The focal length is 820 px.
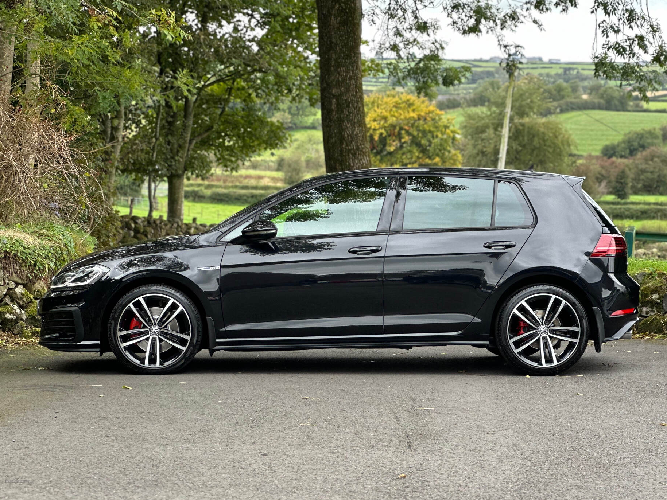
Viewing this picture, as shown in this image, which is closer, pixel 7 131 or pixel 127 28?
pixel 7 131

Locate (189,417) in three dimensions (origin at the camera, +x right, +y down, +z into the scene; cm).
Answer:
(-96, 111, 548)

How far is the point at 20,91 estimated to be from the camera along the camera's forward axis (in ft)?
34.7

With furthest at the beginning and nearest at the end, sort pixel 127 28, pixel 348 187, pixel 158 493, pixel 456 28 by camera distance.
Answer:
pixel 456 28 > pixel 127 28 > pixel 348 187 > pixel 158 493

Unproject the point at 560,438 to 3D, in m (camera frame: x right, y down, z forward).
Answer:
(1.39, 1.15, 5.03)

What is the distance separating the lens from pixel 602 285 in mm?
6970

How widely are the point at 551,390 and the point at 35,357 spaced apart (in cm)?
492

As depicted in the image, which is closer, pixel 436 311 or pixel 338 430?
pixel 338 430

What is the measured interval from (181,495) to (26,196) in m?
6.20

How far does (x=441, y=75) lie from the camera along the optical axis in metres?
19.7

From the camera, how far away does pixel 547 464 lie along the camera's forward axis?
4.48 metres

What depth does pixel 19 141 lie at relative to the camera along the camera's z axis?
9168mm

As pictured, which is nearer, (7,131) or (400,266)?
(400,266)

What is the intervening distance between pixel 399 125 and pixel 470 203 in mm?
71403

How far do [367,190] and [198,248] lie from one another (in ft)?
5.07

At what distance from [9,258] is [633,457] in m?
7.40

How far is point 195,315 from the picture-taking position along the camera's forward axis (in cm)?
690

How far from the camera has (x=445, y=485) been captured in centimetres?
412

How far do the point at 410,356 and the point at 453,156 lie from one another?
229ft

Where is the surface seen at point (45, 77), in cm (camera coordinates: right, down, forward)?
(-389, -234, 1111)

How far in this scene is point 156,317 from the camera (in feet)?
22.7

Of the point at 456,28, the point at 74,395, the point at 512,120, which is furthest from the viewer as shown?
the point at 512,120

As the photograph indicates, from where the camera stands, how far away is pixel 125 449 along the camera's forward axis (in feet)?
15.4
